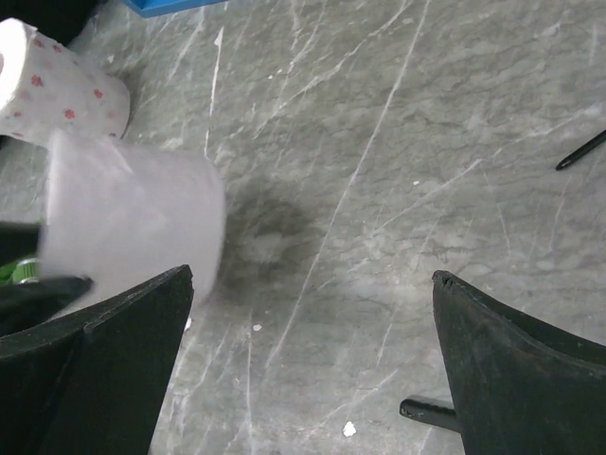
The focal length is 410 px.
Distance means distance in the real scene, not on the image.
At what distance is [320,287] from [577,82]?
0.742 ft

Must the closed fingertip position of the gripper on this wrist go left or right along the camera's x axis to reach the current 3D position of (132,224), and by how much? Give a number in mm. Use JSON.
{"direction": "left", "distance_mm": 103}

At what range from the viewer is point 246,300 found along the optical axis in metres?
0.352

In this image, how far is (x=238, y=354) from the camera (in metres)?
0.346

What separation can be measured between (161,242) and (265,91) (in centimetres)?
19.5

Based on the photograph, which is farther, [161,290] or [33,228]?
[33,228]

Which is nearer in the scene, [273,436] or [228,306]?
[273,436]

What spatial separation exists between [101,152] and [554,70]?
0.296 m

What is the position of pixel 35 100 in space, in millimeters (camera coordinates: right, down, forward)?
(-253, -121, 399)

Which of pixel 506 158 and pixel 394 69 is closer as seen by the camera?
pixel 506 158

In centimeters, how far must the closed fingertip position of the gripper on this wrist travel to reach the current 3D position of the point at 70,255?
15.8

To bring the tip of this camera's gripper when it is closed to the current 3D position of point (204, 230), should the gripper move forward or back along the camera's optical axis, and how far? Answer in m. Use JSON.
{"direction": "forward", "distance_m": 0.121}

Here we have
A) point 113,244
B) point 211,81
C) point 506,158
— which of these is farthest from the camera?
point 211,81

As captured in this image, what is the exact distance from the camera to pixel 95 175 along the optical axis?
9.55 inches

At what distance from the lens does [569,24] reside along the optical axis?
0.868 ft

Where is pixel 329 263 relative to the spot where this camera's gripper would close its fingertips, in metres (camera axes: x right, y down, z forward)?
(0.019, 0.010, 0.171)

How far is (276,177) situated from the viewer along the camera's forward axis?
1.184 ft

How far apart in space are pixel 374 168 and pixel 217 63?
0.219 metres

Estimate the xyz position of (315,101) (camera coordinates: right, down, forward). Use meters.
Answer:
(0.011, -0.109, 0.356)

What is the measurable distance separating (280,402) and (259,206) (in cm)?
16.2

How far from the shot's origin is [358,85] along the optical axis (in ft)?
1.108

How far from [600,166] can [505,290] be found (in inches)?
3.76

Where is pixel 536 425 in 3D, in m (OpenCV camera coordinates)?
(0.043, 0.036, 0.072)

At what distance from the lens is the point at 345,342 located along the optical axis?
30.2cm

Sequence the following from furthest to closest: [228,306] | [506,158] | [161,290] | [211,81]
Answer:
[211,81]
[228,306]
[506,158]
[161,290]

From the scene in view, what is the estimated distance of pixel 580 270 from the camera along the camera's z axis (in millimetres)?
236

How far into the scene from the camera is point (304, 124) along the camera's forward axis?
35.7 cm
